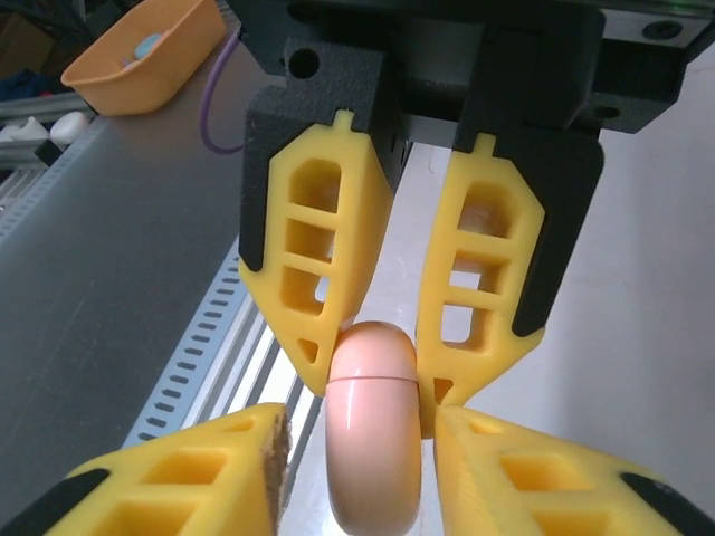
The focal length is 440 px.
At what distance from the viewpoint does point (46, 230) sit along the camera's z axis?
50.5 cm

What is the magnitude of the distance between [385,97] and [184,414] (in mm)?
280

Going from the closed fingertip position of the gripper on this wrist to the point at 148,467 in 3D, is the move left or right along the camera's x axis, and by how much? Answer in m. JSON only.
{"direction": "left", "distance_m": 0.032}

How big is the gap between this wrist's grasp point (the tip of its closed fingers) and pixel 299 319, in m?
0.026

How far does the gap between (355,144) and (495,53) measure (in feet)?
0.096

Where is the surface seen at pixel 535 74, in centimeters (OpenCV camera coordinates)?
(3.2, -3.3, 7.5)

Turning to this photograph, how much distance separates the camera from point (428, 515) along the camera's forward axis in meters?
0.221

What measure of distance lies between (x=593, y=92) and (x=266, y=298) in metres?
0.084

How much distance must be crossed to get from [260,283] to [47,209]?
570 millimetres

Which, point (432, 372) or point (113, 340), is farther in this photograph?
point (113, 340)

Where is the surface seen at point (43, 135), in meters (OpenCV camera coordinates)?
(-0.448, -0.188, 0.625)

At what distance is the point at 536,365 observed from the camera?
0.819 ft

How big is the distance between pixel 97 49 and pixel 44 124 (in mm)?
149

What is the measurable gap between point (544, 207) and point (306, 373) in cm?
6.2

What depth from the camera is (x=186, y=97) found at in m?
0.601

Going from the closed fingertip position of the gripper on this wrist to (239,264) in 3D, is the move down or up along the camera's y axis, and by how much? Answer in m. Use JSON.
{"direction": "up", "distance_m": 0.035}

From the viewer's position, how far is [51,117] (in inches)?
26.77

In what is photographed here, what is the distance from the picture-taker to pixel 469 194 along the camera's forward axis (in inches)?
3.30

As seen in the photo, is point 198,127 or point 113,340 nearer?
point 113,340

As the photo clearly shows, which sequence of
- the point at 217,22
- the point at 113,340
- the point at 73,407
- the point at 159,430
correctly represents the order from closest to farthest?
1. the point at 159,430
2. the point at 73,407
3. the point at 113,340
4. the point at 217,22

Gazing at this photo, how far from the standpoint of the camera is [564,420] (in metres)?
0.229

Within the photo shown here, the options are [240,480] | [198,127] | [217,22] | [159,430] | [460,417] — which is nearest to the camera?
[240,480]

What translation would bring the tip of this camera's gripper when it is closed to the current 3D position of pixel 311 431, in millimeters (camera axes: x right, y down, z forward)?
(-28, 67, 174)

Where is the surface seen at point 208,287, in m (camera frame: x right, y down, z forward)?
(-0.123, 0.018, 0.368)

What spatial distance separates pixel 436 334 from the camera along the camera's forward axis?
9.0cm

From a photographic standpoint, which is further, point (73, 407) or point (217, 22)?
point (217, 22)

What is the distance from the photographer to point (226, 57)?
341mm
